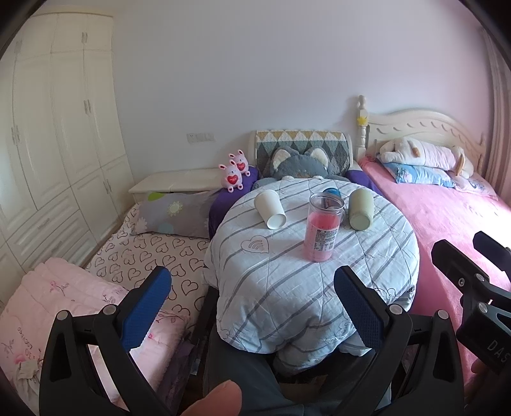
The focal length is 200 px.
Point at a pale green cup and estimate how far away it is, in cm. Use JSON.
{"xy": [360, 208], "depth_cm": 44.1}
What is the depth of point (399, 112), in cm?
106.7
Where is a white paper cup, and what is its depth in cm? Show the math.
Location: (270, 208)
Edges: (261, 192), (282, 226)
Span in the image = sqrt((282 - 261)^2 + (226 - 192)^2) = 40 px
Physical span ≈ 10.8 cm
Depth = focal length * physical span / span in the image = 200 * 10.8 / 40 = 54.0 cm
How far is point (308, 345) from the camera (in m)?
0.33
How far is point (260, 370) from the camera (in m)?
0.36
